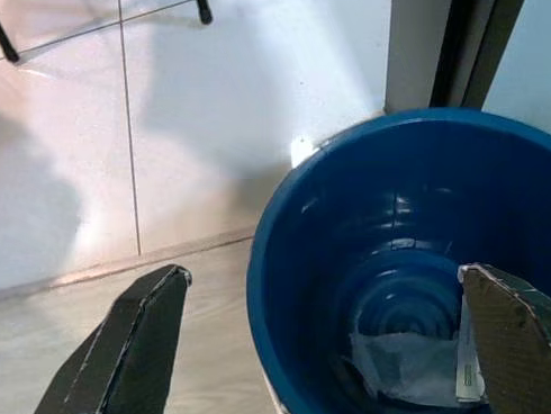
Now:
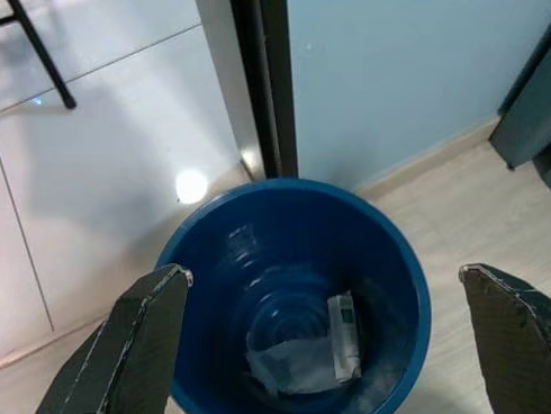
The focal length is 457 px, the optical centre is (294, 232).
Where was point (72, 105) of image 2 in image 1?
[208, 20]
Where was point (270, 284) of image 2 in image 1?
[392, 259]
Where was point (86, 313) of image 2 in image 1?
[176, 244]
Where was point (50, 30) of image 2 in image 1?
out of view
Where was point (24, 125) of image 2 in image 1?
[155, 35]
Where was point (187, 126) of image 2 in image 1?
[327, 60]
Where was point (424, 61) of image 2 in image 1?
out of view
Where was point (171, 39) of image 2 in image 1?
out of view
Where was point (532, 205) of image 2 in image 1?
out of view
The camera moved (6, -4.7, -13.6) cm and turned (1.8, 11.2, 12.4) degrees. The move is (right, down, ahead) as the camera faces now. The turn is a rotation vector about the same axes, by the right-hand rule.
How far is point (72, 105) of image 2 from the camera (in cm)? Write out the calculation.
In image 1: (208, 20)
Lens distortion: small
Corrected for the turn = (208, 20) rotated by (-1.8, -11.2, -12.4) degrees = (68, 58)
Parallax in y = 58 - 105 = -47 px
Pixels from centre = 58 - 232 = -174 px
Depth = (focal length × move down - pixels from centre × move ahead) / parallax = (457 × (-4.7) - (-174) × (-13.6)) / (-47) = (-2147.9 - 2366.4) / (-47) = -4514.3 / (-47) = 96.0 cm
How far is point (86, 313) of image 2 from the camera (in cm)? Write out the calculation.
In image 1: (176, 244)
Lens distortion: small
Corrected for the turn = (176, 244) rotated by (-1.8, -11.2, -12.4) degrees = (82, 297)
Parallax in y = 297 - 313 = -16 px
Pixels from centre = 297 - 232 = 65 px
Depth = (focal length × move down - pixels from centre × move ahead) / parallax = (457 × (-4.7) - 65 × (-13.6)) / (-16) = (-2147.9 - (-884)) / (-16) = -1263.9 / (-16) = 79.0 cm
